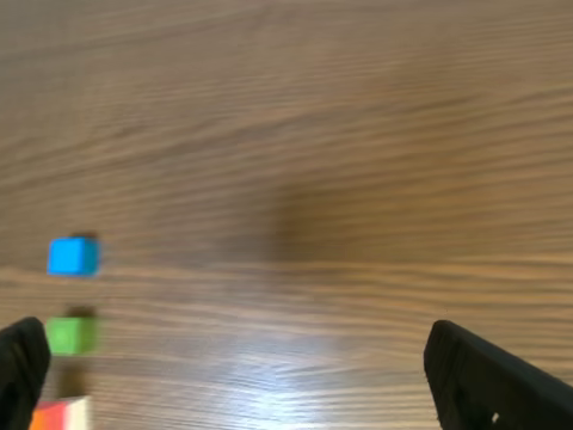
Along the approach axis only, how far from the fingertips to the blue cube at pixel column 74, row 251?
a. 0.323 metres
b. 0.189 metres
b
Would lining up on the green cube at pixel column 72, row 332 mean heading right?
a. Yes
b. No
b
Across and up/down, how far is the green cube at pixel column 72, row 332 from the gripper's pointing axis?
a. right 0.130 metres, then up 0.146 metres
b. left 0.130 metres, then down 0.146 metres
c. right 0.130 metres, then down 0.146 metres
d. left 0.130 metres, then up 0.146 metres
b
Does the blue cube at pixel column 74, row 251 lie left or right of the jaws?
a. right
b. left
b
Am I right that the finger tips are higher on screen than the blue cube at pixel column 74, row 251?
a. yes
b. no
b
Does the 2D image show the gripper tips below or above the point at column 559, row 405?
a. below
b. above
b
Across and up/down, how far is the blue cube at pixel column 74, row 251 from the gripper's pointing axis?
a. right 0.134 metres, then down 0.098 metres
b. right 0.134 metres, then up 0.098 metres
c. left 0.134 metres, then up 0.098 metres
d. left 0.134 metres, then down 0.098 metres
d
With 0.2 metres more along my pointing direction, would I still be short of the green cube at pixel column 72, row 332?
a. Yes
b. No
b
